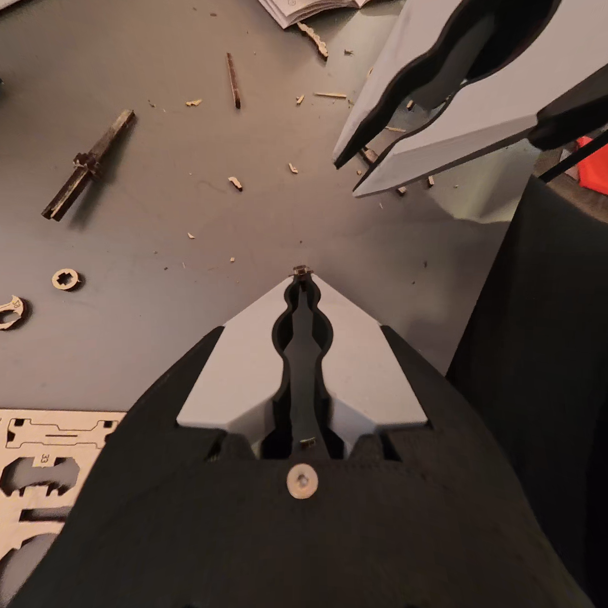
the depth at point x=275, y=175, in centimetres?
18.1 centimetres.
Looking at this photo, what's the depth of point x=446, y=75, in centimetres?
11.5 centimetres.
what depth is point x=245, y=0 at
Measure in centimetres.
22.0 centimetres.
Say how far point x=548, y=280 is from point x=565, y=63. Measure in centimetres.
18.1 centimetres.
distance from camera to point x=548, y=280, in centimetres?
20.3 centimetres.
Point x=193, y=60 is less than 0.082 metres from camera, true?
No.
